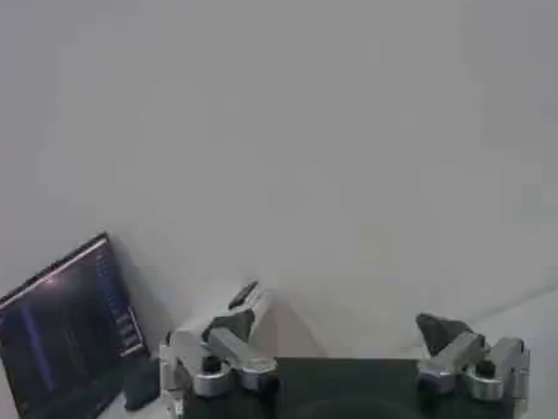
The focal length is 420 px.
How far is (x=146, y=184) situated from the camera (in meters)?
0.774

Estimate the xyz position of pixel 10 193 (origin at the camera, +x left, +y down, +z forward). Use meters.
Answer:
(0.520, -0.032, 0.859)

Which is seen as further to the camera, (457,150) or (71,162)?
(71,162)

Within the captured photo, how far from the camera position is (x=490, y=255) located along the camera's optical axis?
2.077 feet

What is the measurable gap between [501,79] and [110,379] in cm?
79.6

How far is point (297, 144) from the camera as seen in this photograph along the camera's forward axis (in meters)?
0.680

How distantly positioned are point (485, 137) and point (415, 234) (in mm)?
183

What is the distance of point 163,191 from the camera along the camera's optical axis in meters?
0.768

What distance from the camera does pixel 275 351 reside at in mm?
781

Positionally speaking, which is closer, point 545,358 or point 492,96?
point 545,358

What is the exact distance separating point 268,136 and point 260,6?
0.641 ft

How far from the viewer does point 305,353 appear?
766 millimetres

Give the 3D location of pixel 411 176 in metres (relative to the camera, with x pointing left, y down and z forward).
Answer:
(-0.209, -0.052, 0.640)

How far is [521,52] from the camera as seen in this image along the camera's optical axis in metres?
0.555

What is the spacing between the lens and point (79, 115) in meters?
0.780

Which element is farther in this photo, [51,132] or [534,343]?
[51,132]

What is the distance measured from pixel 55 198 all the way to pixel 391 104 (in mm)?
647
